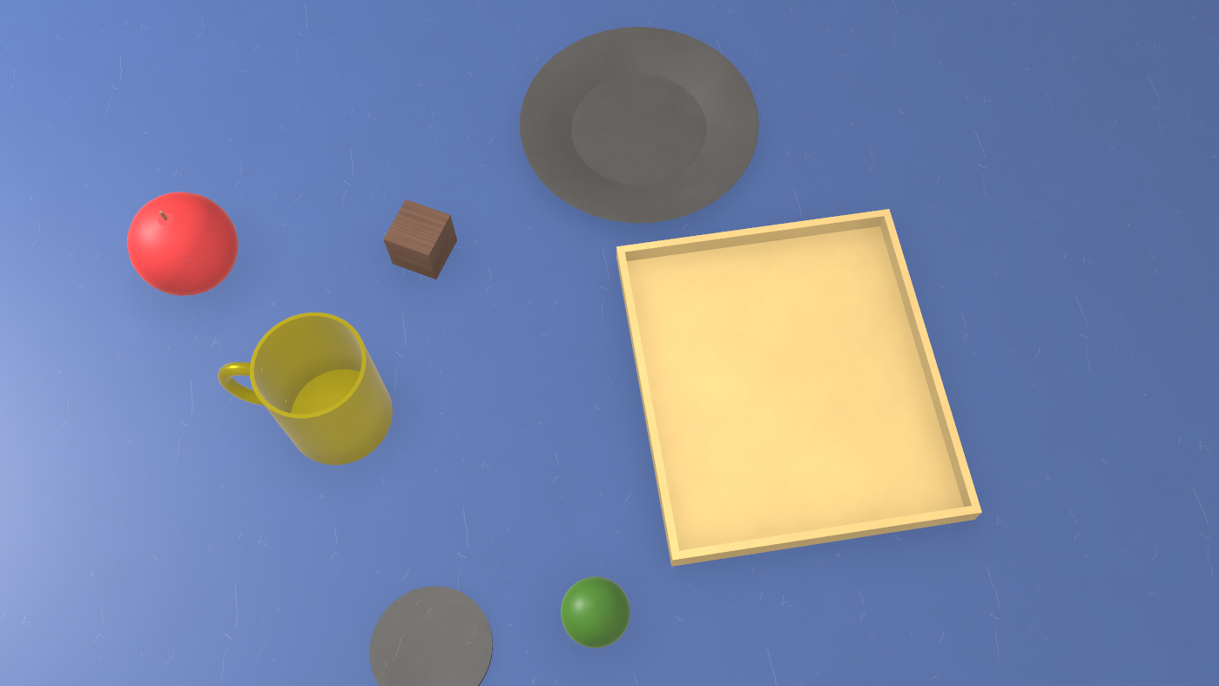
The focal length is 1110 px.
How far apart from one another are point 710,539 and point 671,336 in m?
0.17

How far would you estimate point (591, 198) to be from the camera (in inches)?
37.14

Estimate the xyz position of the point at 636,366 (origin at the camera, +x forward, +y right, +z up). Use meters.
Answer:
(0.889, 0.021, -0.019)

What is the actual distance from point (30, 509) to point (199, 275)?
218 mm

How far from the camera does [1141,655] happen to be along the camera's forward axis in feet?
2.59

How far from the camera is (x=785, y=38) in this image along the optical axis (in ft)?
3.38

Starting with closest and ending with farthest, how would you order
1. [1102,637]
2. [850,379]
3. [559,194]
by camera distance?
1. [1102,637]
2. [850,379]
3. [559,194]

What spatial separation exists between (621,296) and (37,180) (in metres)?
0.53

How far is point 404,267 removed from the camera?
3.052 ft

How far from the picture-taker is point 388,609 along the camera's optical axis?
80.6cm

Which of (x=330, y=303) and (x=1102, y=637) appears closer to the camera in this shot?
(x=1102, y=637)

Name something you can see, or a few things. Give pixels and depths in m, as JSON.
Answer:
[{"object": "tray", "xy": [790, 388], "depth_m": 0.878}, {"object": "block", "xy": [420, 238], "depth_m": 0.896}]

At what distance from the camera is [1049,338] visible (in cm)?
89.7

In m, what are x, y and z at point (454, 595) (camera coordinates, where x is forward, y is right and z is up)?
(0.810, -0.113, -0.184)

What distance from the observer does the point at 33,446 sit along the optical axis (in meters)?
0.87

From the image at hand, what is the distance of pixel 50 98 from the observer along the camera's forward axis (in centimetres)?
101.0

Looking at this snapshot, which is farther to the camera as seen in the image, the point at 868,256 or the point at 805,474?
the point at 868,256

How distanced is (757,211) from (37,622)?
2.121 ft
